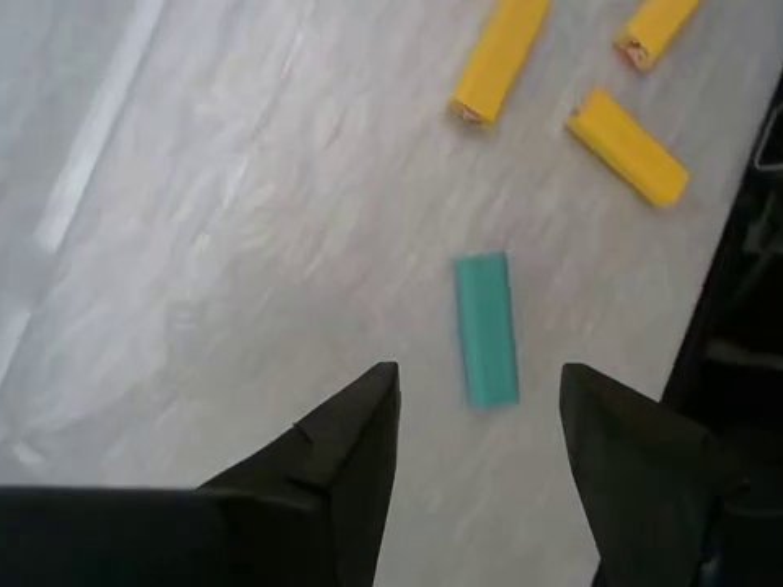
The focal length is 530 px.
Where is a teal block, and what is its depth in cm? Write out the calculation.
Pixel: (485, 328)
Edge pixels: (479, 254), (492, 407)
Size in the image = √((492 − 479)² + (407 − 254)²) = 154 px
Physical size ≈ 7.5 cm
Distance = focal length × physical size ÷ size in the image = 530 × 7.5 ÷ 154 = 25.8 cm
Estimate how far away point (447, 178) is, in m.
0.27
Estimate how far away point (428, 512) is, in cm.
26.9
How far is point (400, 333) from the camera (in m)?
0.26
